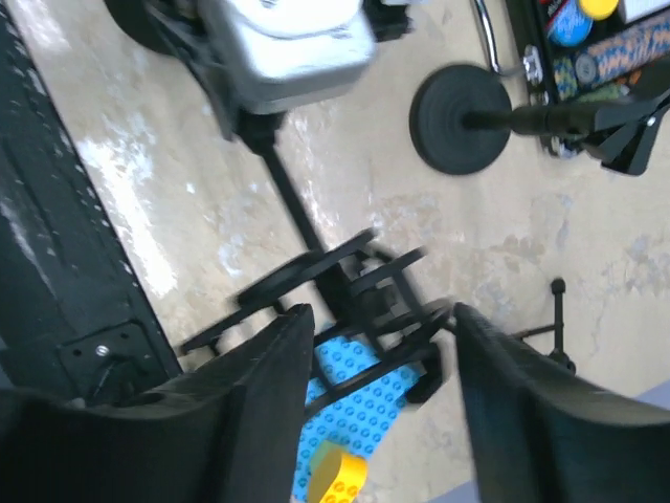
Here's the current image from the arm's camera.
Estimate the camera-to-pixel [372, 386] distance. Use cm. Maybe 48.8 centimetres.
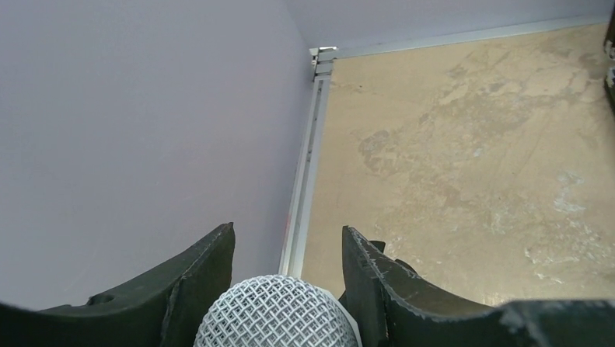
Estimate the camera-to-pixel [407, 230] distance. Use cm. Maybe 48.0 centimetres.
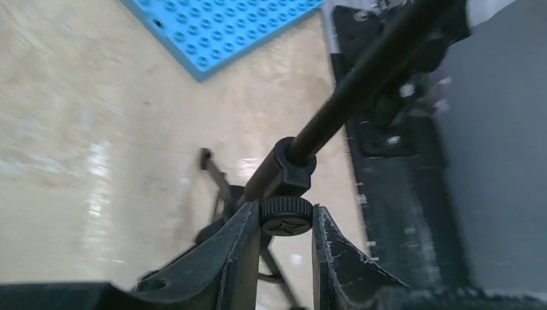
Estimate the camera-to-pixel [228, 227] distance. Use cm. Maybe 11.5 centimetres.
